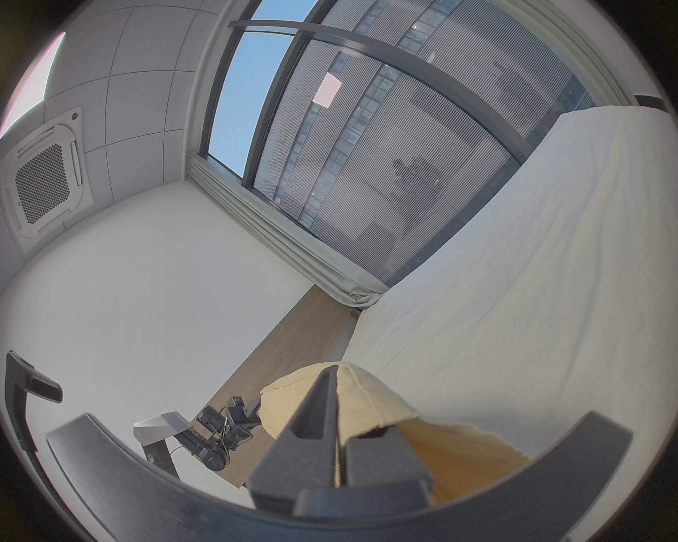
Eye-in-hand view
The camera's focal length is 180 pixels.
Which of the two, the spot at pixel <341, 170> or the spot at pixel <462, 411>, is further from the camera?
The spot at pixel <341, 170> is more distant.
What's the depth of the spot at pixel <420, 233> in this frame? I need it in metres.
Roughly 1.200 m from the viewpoint.
Which lies at the greater depth: the spot at pixel <335, 285> or the spot at pixel <379, 161>?
The spot at pixel <335, 285> is further.
Camera distance of the spot at pixel <225, 116>? I need it in metres.
1.265 m.
What's the distance to the spot at pixel <206, 290> from the camera position? I need it in metres.
Roughly 1.117 m from the viewpoint.
dist the spot at pixel <225, 116> to the spot at pixel <206, 290>? I need it in metres.
Around 1.641 m.
How far would I have to move to get from the spot at pixel <462, 411> to the spot at pixel <420, 233> in a straight line? I need it in metres.
Around 1.110 m, point to point.
